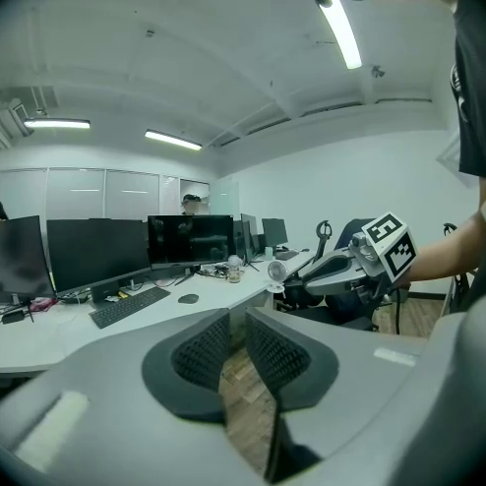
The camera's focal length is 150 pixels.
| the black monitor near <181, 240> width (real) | 35.2 centimeters |
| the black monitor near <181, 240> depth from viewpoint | 98.2 centimeters |
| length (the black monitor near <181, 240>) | 59.9 centimeters |
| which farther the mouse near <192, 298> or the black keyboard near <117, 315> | the mouse |
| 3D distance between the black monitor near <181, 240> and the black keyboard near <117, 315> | 59.6 centimeters |
